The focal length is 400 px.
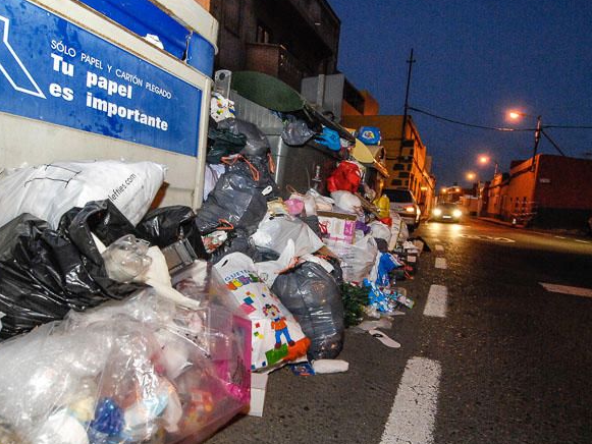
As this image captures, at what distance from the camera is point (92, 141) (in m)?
2.14

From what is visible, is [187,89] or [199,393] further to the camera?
[187,89]

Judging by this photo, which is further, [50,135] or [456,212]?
[456,212]

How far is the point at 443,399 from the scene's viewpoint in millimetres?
2266

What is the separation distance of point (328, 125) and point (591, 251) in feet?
30.9

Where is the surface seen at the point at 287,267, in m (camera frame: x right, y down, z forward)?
(-0.06, 0.31, 2.75)

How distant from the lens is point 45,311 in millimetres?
1478

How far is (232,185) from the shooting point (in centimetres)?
325

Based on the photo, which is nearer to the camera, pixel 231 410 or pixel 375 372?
pixel 231 410

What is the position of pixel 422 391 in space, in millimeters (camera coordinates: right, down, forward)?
(721, 970, 2344)

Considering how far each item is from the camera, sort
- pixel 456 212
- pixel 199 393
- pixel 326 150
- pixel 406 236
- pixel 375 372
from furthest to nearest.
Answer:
pixel 456 212, pixel 406 236, pixel 326 150, pixel 375 372, pixel 199 393

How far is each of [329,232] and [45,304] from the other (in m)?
2.93

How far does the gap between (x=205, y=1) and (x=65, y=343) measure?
28.2ft

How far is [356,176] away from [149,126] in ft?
12.5

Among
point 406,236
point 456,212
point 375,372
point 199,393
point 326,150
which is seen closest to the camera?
point 199,393

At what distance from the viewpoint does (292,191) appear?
14.7ft

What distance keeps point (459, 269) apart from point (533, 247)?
5.22 meters

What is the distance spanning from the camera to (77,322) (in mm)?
1450

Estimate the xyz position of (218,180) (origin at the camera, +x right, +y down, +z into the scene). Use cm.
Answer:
(-64, -34, 329)

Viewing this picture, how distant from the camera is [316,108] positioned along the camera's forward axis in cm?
541

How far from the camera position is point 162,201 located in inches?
105

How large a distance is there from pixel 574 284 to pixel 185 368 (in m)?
6.22

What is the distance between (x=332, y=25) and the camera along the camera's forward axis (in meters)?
15.9
